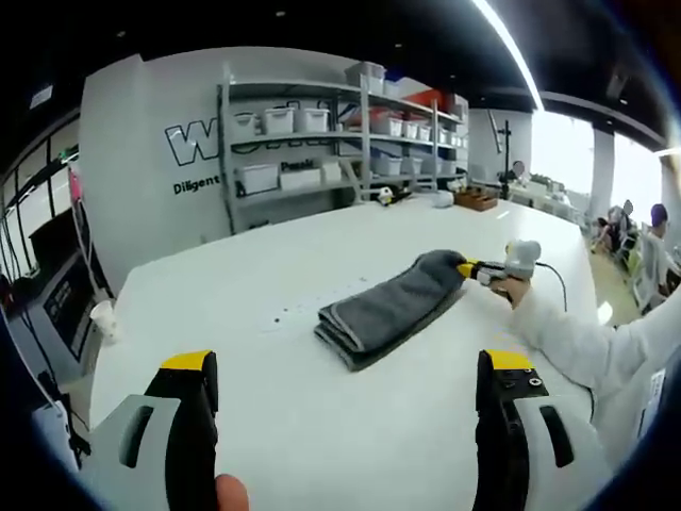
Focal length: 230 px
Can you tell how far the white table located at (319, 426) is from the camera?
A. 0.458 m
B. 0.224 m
B.
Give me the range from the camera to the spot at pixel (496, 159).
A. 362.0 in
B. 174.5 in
B.
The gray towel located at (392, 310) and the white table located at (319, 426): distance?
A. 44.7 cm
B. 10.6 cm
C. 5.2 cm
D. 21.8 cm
D.
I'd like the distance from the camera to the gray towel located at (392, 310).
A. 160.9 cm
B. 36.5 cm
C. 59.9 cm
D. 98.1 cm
B.
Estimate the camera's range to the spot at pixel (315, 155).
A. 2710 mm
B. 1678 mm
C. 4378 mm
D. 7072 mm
A.
